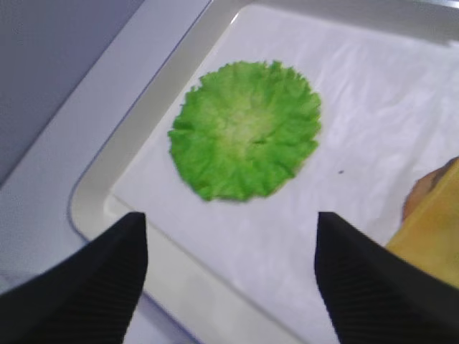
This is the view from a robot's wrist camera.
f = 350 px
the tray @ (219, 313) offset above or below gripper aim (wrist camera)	down: 9.0 cm
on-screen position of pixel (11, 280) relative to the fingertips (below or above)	below
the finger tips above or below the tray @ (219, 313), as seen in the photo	above
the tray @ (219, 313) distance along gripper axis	5.5 cm
